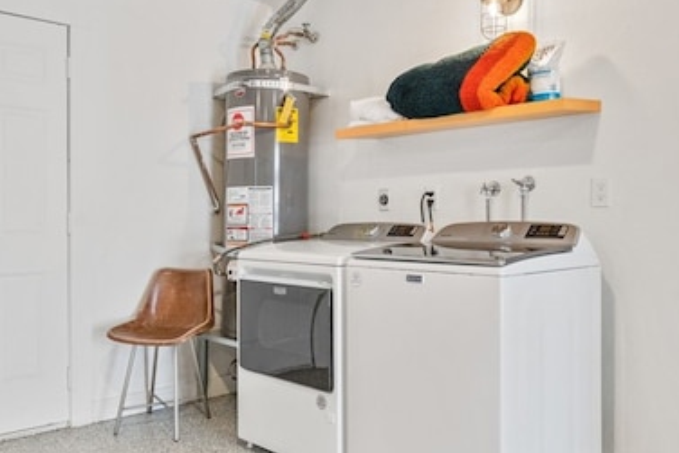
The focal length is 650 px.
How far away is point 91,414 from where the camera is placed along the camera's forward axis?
328cm

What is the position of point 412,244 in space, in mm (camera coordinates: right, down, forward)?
(309, 76, 2804)

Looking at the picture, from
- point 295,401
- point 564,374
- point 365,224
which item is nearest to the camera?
point 564,374

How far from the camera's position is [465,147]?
2953mm

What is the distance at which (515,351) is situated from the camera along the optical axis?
204 cm

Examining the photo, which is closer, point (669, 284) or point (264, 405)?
point (669, 284)

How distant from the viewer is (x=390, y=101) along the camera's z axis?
2964 millimetres

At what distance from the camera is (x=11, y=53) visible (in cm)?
301

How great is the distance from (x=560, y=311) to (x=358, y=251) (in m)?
0.75

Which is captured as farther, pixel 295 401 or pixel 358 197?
pixel 358 197

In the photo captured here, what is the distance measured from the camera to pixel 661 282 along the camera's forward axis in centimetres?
239

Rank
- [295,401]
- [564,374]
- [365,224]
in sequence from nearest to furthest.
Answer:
1. [564,374]
2. [295,401]
3. [365,224]

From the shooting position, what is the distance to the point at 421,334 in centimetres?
220

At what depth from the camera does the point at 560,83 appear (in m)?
2.61

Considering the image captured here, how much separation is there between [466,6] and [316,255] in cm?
136

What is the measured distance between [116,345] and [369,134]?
171 cm

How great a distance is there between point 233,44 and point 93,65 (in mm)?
891

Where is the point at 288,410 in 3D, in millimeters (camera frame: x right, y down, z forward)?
(-213, 754, 2688)

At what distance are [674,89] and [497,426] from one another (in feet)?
4.40

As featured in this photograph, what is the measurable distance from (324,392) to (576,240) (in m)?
1.09

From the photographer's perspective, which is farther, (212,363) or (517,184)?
(212,363)

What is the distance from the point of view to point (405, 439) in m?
2.25

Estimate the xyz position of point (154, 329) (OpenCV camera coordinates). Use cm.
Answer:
(-93, 51, 325)
